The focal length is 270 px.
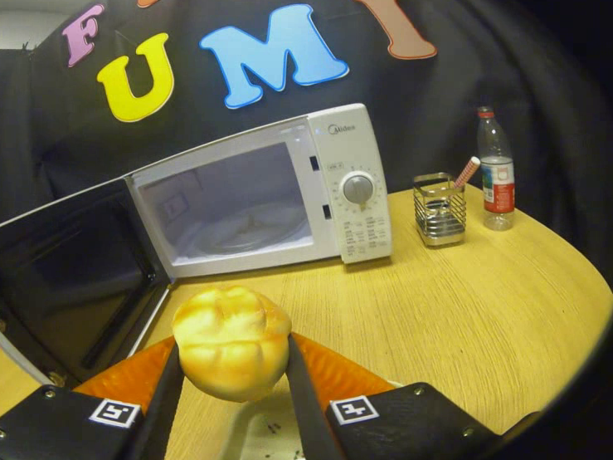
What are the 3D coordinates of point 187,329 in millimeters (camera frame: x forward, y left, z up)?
(115, 55, -57)

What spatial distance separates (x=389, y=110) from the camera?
592mm

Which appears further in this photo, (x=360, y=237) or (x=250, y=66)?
(x=250, y=66)

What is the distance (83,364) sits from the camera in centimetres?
16.4

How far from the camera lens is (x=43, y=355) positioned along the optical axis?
12.1 centimetres

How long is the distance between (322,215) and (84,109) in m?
0.901

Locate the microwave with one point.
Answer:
(262,191)

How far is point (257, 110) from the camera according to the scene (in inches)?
24.23

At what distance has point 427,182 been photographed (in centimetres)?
48.2

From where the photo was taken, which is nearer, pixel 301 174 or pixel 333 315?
pixel 333 315

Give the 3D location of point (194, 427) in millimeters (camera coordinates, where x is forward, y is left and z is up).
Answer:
(170, 85, -210)

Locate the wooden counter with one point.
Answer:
(485, 311)

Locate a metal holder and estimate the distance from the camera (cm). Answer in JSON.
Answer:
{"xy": [440, 207], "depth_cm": 42.8}

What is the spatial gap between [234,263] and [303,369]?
32.8cm

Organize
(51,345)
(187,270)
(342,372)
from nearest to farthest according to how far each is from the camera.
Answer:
(342,372) < (51,345) < (187,270)

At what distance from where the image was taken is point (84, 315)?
19.7 cm

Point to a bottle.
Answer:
(497,172)

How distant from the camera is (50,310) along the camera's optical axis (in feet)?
0.495

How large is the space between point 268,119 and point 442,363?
2.157ft

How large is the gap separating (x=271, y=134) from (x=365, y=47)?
1.530 ft

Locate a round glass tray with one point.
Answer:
(250, 228)

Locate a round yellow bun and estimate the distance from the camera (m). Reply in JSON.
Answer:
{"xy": [231, 341], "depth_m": 0.114}

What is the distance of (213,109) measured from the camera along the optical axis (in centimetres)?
61.9
